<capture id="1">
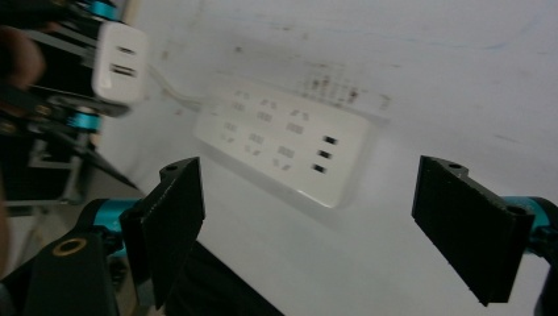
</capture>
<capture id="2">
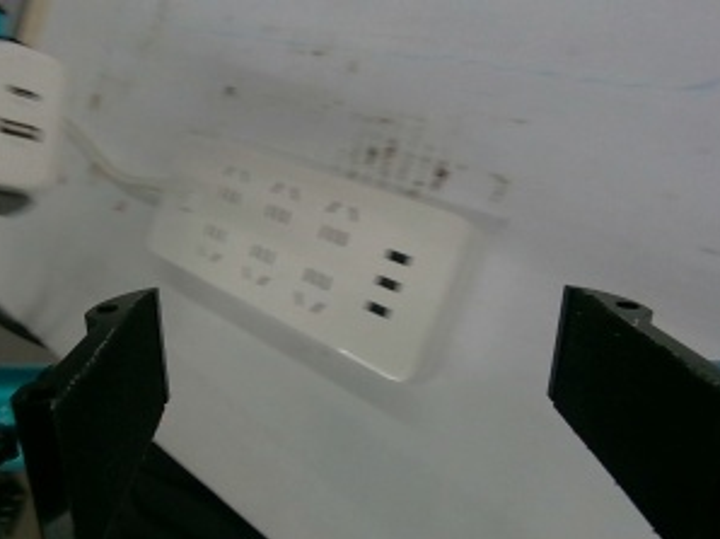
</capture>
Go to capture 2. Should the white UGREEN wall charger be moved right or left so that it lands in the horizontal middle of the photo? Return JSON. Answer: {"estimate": "right"}
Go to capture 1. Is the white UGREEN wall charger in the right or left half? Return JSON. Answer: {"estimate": "left"}
